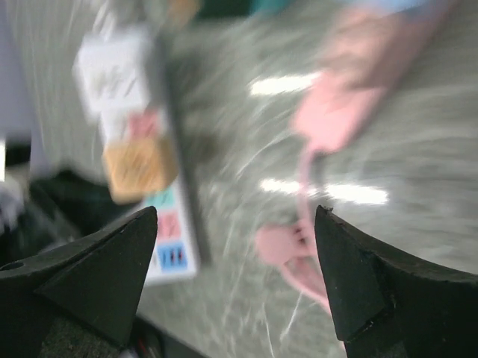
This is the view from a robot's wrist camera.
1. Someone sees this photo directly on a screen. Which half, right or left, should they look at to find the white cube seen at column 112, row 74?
left
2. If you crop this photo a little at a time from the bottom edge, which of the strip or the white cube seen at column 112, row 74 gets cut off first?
the strip
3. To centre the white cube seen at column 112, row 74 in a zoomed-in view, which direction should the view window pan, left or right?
left
